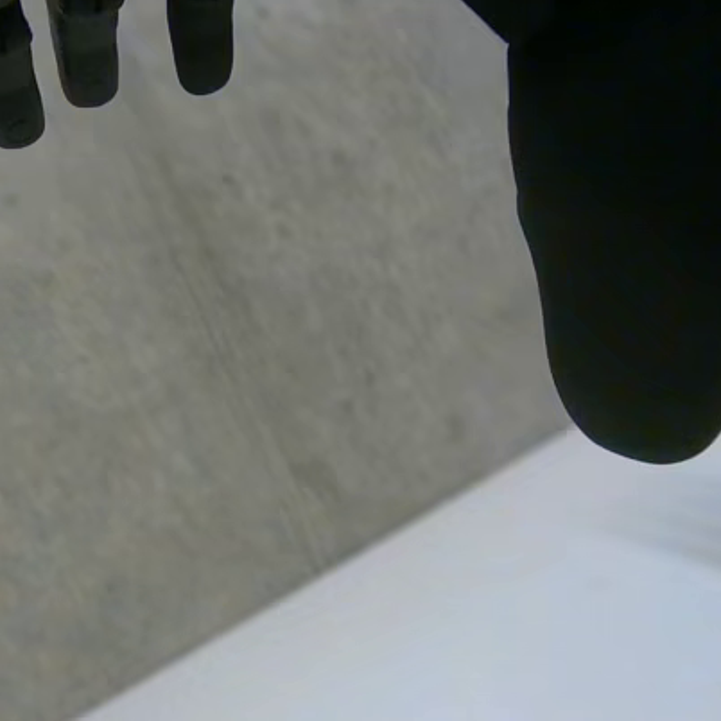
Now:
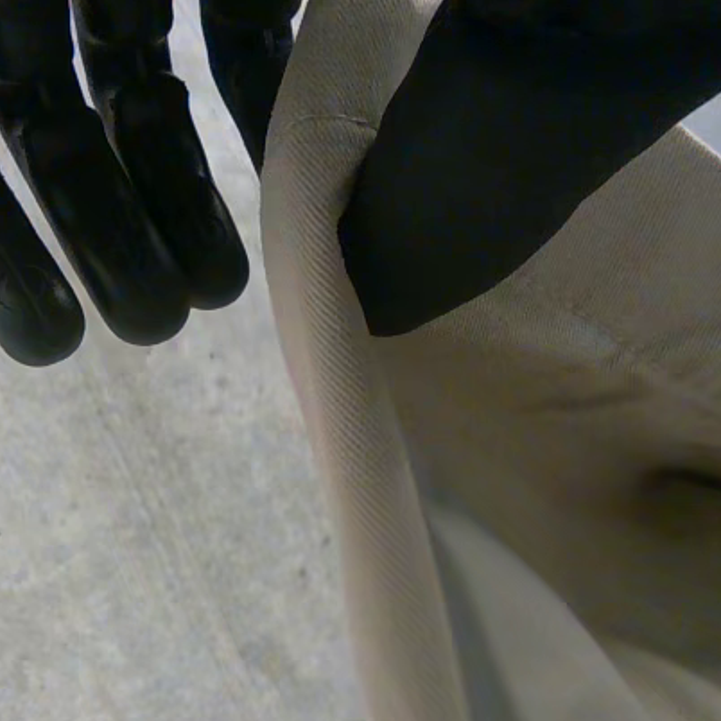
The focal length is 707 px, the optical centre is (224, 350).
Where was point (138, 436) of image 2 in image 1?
[207, 278]
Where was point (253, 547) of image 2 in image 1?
[306, 381]
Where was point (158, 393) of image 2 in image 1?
[225, 239]
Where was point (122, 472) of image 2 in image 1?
[192, 310]
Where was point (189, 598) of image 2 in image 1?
[249, 422]
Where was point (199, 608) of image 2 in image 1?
[258, 431]
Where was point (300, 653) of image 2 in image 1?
[343, 473]
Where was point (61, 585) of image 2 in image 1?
[139, 407]
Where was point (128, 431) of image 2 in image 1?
[197, 273]
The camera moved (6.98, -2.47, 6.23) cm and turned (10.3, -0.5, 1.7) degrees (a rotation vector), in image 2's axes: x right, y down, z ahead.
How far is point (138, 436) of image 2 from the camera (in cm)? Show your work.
Same point in image 1: (207, 278)
Lens distortion: small
With the camera's turn undone = (207, 278) rotated by (-10.3, 0.5, -1.7) degrees = (213, 406)
Parallax in x = 213 - 138 = 75 px
Pixels from centre = 213 - 224 = -11 px
Depth = (focal length * move right - pixels from centre * move ahead) / parallax = (707 * 6.98 - (-11) * 6.23) / 75 = (4934.86 - (-68.53)) / 75 = 5003.39 / 75 = 66.7 cm
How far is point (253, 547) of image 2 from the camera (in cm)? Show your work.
Same point in image 1: (306, 381)
Lens distortion: small
With the camera's turn undone = (306, 381) rotated by (-10.3, 0.5, -1.7) degrees = (317, 508)
Parallax in x = 317 - 253 = 64 px
Pixels from centre = 317 - 224 = 93 px
Depth = (focal length * move right - pixels from centre * move ahead) / parallax = (707 * 6.98 - 93 * 6.23) / 64 = (4934.86 - 579.39) / 64 = 4355.47 / 64 = 68.1 cm
